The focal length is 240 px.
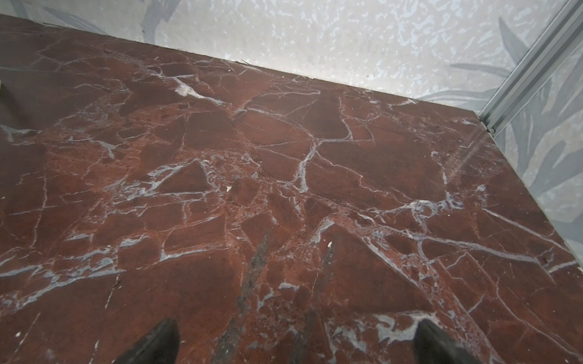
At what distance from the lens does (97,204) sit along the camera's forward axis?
19.1cm

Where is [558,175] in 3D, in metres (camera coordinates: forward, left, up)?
(0.325, -0.364, 0.008)

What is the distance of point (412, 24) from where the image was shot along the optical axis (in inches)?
14.33

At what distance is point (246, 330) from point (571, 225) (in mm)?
412

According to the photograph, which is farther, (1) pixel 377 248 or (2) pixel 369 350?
(1) pixel 377 248

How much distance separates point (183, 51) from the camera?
37.9 cm

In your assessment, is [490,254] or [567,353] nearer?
[567,353]

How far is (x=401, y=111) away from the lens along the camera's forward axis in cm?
36.0

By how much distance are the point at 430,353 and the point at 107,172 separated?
0.257 meters

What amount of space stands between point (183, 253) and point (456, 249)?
234 millimetres

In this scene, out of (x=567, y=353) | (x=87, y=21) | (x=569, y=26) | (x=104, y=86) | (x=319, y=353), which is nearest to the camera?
(x=319, y=353)

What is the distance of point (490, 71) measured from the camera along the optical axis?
1.291ft

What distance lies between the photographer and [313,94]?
1.167ft

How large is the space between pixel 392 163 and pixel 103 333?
0.947 feet

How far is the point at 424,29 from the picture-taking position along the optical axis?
1.202ft

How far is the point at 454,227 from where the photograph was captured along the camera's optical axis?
9.09 inches

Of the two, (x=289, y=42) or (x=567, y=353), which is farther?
(x=289, y=42)

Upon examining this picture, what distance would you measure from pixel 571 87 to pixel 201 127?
488 mm

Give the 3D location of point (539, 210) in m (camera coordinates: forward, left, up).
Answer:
(0.265, -0.278, -0.030)

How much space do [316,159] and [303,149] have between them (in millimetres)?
19

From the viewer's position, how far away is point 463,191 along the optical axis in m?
0.267

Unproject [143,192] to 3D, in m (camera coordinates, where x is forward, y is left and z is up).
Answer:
(0.205, 0.127, -0.009)

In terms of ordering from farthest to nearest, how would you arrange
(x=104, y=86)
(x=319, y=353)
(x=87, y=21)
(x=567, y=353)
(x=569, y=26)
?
(x=87, y=21) → (x=569, y=26) → (x=104, y=86) → (x=567, y=353) → (x=319, y=353)
